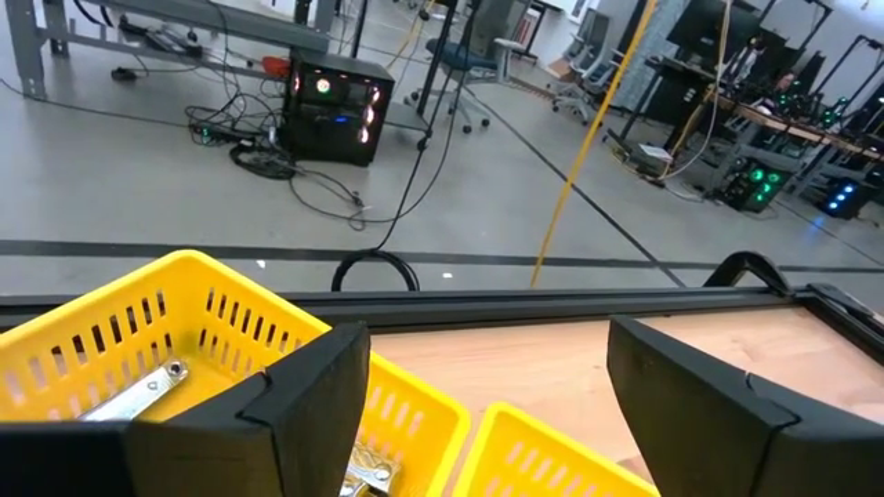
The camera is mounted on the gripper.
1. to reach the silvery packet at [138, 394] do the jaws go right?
no
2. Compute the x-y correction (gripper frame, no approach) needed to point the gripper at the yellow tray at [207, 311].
To center the yellow tray at [207, 311] on the tool axis, the gripper moves 0.125 meters left and 0.044 meters down.
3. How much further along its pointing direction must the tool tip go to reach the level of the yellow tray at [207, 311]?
Only counting the approach direction, the yellow tray at [207, 311] is forward of the fingertip plane by 0.095 meters.
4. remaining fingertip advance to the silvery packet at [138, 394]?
In the gripper's forward direction, the gap from the tips to the silvery packet at [138, 394] measures 0.065 meters.
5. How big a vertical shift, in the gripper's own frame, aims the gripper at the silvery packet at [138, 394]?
According to the wrist camera, the silvery packet at [138, 394] sits relative to the claw's center line at 0.070 meters down.
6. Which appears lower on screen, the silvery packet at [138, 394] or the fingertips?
In the frame, the silvery packet at [138, 394] appears lower than the fingertips.
